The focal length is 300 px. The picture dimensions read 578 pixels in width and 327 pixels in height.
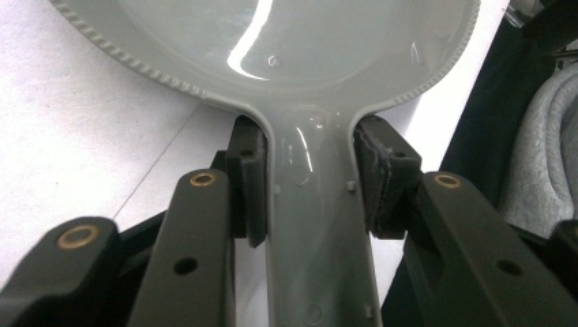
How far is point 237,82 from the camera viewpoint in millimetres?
108

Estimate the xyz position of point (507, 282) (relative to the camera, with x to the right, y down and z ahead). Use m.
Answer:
(0.037, 0.020, 0.049)

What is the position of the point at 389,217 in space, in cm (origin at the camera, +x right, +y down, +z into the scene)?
(2.9, 1.6, 8.4)

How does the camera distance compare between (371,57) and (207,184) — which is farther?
(371,57)

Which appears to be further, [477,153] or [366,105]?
[477,153]

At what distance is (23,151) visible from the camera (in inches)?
3.66

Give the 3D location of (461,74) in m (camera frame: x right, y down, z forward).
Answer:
(0.093, -0.047, 0.156)

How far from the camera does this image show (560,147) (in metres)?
0.21

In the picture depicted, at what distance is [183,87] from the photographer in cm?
8.7

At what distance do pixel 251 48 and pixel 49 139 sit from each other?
7.6 cm

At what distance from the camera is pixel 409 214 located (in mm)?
82

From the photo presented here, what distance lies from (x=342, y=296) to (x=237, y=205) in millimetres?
36

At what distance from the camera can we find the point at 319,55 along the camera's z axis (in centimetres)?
12.0

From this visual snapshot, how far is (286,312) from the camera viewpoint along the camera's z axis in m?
0.07

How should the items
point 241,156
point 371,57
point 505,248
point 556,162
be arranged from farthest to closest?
point 556,162 > point 371,57 > point 241,156 > point 505,248

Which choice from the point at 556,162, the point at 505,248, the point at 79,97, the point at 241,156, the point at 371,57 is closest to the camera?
the point at 505,248

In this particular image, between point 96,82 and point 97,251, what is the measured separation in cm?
7.4

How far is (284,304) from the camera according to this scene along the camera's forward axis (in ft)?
0.25

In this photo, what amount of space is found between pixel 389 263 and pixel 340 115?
68 millimetres

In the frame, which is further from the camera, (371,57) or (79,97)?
(371,57)

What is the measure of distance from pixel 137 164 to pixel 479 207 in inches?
4.05

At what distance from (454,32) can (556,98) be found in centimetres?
18.2

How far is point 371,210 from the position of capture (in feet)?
0.28
